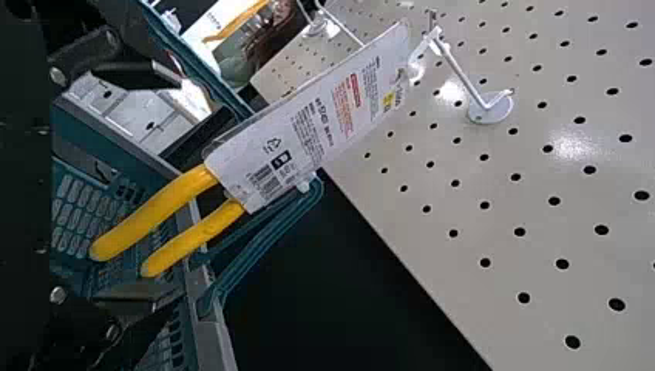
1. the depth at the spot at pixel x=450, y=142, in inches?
It's roughly 10.9 in from the lens.
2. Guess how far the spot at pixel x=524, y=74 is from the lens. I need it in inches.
10.8 in.
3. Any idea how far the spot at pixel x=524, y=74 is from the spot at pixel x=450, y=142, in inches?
Just about 3.2 in.
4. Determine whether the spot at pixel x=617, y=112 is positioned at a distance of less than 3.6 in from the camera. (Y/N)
N
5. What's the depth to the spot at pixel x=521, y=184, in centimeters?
I'd say 22.7 cm.
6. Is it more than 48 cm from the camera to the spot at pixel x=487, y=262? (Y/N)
N
